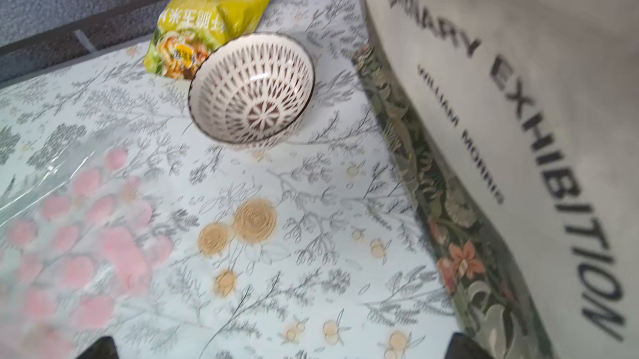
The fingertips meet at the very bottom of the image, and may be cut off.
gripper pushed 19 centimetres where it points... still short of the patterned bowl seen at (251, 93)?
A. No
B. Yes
B
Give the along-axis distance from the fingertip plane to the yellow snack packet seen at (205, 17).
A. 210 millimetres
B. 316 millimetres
B
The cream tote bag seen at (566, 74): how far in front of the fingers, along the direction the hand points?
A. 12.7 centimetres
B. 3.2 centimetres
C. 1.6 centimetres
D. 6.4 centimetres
B
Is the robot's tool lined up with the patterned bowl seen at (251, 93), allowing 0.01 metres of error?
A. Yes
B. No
B
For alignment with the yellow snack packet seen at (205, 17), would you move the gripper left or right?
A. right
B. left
B
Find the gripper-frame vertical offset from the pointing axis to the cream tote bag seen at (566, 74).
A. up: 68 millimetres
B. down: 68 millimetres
A
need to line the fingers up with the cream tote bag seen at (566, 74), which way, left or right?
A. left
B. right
B
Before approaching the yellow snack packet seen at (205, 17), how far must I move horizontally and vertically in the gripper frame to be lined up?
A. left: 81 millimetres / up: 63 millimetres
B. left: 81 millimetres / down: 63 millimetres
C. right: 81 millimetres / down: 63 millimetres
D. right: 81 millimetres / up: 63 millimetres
A
